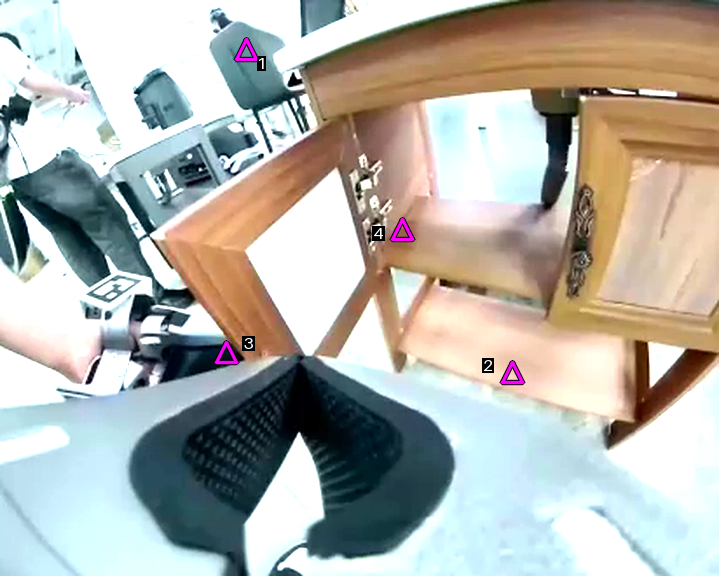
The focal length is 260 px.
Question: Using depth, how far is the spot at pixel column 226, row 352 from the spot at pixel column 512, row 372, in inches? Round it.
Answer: 23 inches

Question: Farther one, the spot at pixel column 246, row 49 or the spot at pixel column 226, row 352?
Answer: the spot at pixel column 246, row 49

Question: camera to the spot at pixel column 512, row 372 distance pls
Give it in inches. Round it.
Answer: 22 inches

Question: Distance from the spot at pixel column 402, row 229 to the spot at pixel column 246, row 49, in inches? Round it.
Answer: 43 inches

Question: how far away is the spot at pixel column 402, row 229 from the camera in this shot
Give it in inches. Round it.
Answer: 20 inches

